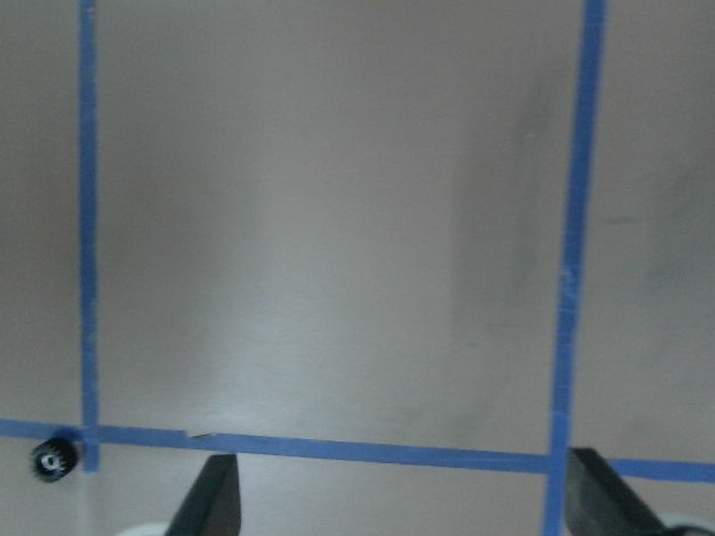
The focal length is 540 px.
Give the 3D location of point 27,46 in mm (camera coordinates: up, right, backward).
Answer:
(114, -171, -276)

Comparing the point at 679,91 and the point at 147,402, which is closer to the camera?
the point at 679,91

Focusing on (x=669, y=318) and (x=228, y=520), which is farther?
(x=669, y=318)

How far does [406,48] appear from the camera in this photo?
25.4 cm

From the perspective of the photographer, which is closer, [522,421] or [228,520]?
[228,520]

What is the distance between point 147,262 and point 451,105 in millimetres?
173

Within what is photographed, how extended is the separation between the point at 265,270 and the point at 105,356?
101 millimetres

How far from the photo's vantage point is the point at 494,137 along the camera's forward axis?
25.4cm

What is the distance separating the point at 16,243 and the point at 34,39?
10.7 cm

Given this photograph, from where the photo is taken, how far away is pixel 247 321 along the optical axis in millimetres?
277

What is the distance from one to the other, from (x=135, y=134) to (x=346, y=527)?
0.231m

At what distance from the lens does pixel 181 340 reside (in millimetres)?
282

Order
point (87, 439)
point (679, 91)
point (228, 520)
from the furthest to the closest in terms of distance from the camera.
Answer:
point (87, 439) → point (679, 91) → point (228, 520)

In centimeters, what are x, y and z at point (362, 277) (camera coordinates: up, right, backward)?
(-0.5, 0.3, -26.7)

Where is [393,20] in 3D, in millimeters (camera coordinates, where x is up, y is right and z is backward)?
(117, 17, -254)

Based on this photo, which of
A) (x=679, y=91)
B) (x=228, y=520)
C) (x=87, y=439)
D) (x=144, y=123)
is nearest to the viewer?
(x=228, y=520)

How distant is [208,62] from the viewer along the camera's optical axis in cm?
26.6

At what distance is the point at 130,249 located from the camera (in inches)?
11.04

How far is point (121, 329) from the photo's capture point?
0.936ft

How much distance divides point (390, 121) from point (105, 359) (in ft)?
0.639

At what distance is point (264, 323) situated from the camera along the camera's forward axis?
276 millimetres

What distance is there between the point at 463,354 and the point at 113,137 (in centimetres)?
20.9

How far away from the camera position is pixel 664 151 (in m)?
0.245
